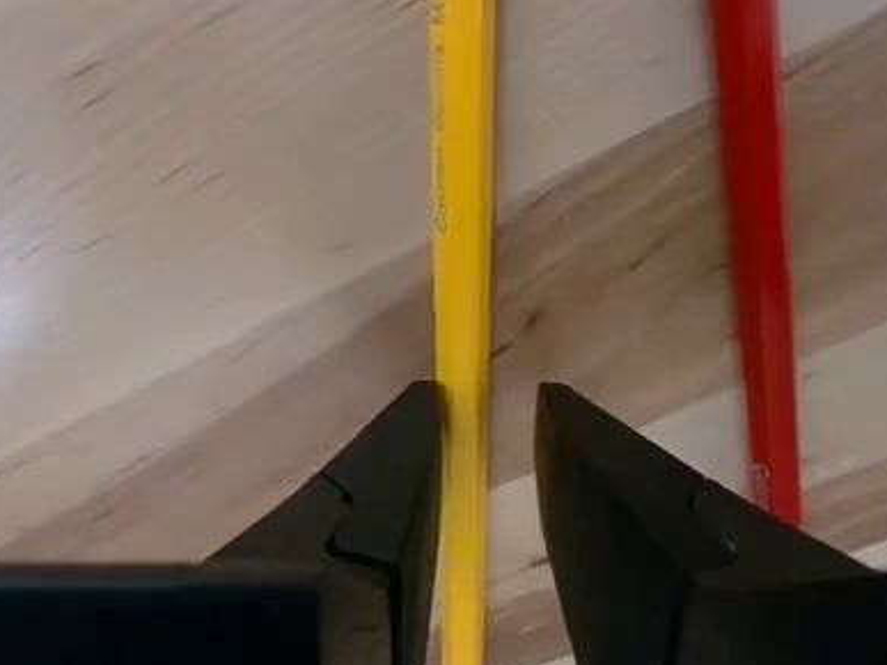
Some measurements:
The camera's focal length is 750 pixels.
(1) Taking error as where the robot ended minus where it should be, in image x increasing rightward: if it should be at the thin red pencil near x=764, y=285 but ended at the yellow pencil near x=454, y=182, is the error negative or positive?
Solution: Negative
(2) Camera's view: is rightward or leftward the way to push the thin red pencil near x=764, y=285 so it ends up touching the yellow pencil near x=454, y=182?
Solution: Leftward
